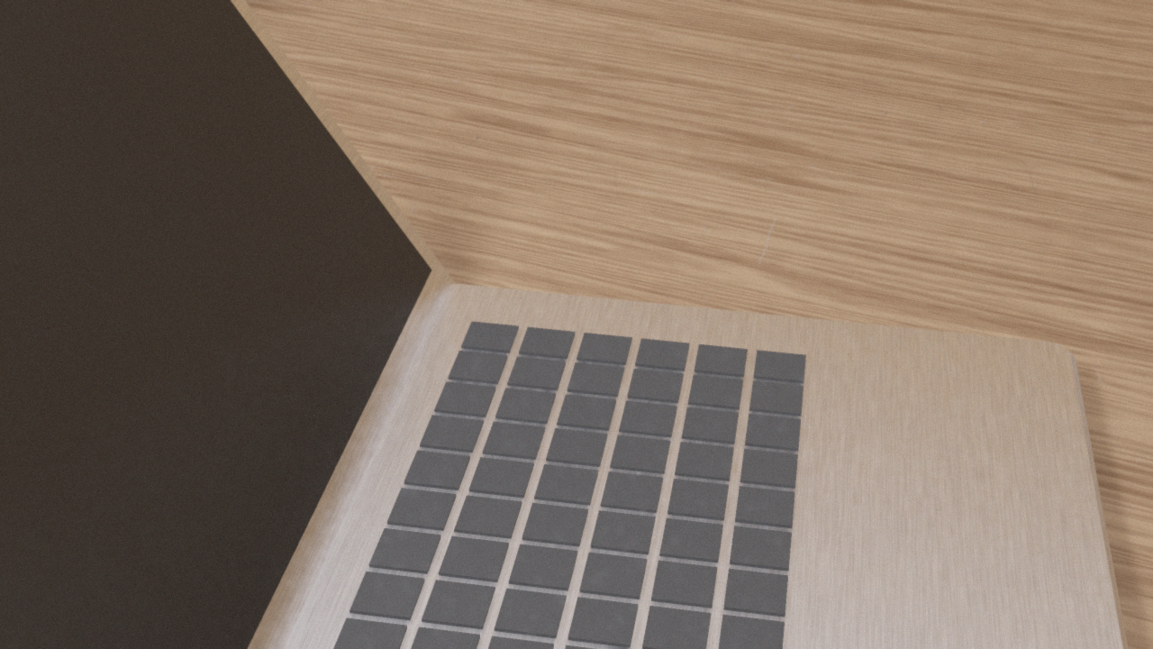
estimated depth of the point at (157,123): 47.1 cm
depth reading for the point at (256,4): 85.1 cm
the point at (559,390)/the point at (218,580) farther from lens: the point at (559,390)
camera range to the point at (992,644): 42.8 cm
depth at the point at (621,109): 74.6 cm
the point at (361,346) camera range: 51.3 cm
